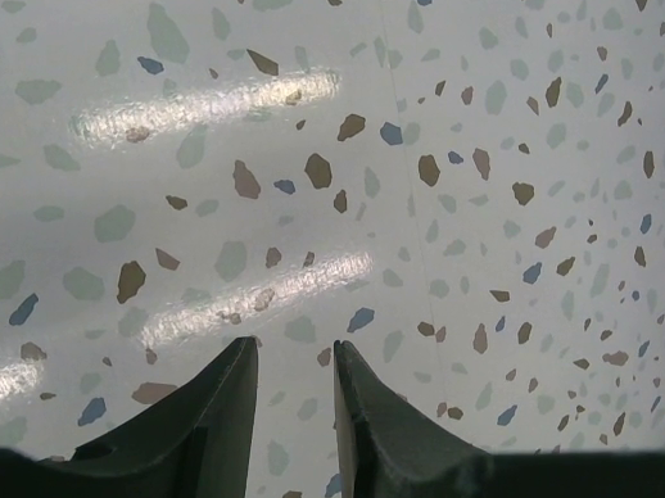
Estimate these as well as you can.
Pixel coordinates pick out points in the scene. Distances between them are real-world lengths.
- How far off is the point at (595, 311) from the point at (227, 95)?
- 30.9 cm
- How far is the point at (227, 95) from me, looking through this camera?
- 24.3 cm
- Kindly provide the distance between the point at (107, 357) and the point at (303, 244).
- 11.2 cm
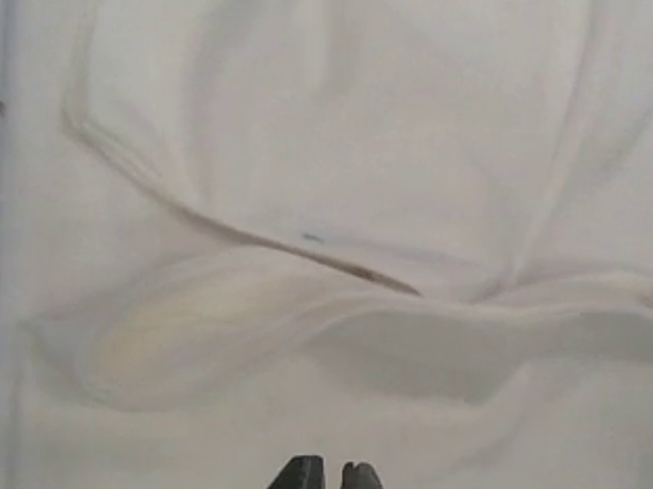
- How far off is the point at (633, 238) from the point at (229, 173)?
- 16.2 cm
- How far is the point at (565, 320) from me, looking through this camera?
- 29.1 cm
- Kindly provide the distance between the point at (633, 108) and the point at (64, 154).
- 21.3 cm
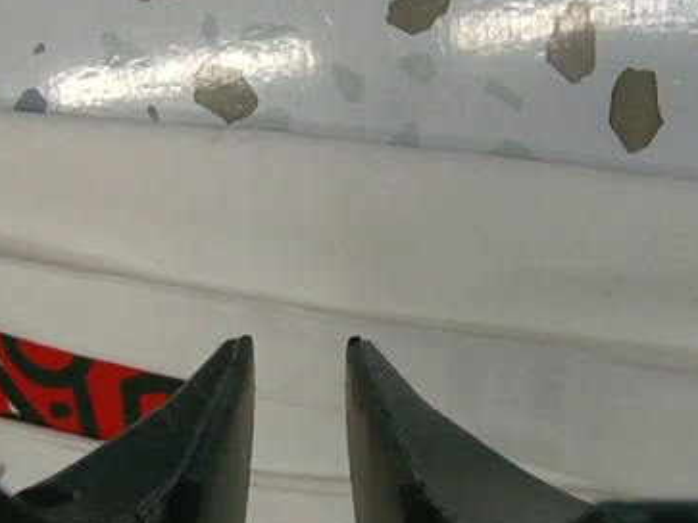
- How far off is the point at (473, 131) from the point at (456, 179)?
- 1.4 cm
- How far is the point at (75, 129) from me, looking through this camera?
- 23.9 cm
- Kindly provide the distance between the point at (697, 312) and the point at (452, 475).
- 14.2 cm
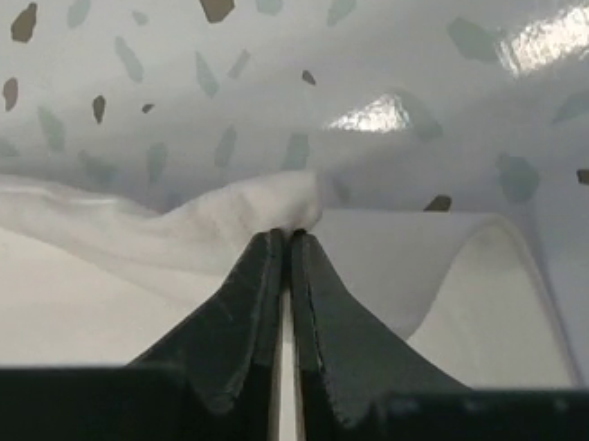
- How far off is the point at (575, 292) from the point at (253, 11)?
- 12.3 cm
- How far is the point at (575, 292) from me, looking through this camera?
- 18.7 cm
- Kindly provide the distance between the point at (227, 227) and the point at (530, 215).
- 9.2 cm
